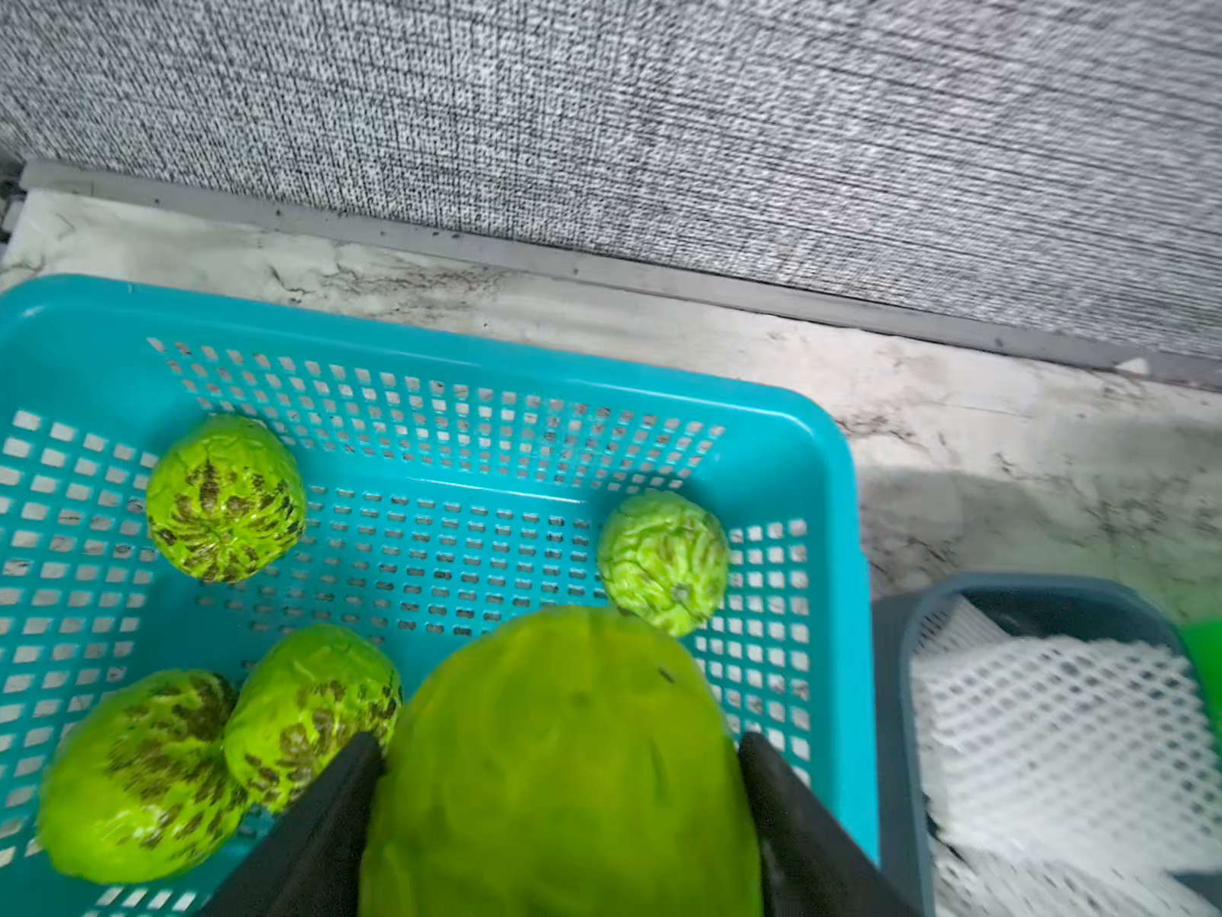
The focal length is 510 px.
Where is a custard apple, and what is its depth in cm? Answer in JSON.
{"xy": [560, 793], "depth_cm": 6.7}
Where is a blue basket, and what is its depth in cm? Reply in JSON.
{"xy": [829, 491], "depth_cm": 21.3}
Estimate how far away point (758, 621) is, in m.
0.241
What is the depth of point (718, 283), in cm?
35.2
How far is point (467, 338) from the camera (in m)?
0.211
